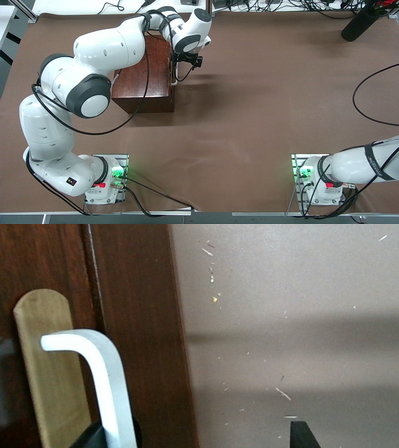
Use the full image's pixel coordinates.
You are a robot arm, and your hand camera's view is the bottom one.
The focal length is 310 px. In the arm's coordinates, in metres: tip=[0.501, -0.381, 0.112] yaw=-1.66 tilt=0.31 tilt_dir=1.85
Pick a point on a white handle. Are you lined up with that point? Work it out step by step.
White handle: at (107, 400)
Going straight down, the gripper lands at: (247, 358)
Offset right in the image ≈ -0.030 m
Offset up in the image ≈ 0.030 m (as if seen from straight overhead; perspective puts the point's pixel below the landing spot)
Image right, in the arm's axes = (cos(yaw), sin(yaw)) = (cos(-1.66), sin(-1.66)) = (-0.089, -0.996)
Image up, in the arm's axes = (-sin(yaw), cos(yaw)) = (0.996, -0.089)
Move = offset right * image right + offset up * image up = -0.030 * (-0.089, -0.996) + 0.030 * (0.996, -0.089) = (0.033, 0.027) m
New position = tip + move = (0.501, -0.381) + (0.033, 0.027) = (0.534, -0.354) m
Distance to move = sqrt(0.033^2 + 0.027^2) = 0.043 m
Lined up (within 0.02 m)? 0.043 >= 0.02, so no
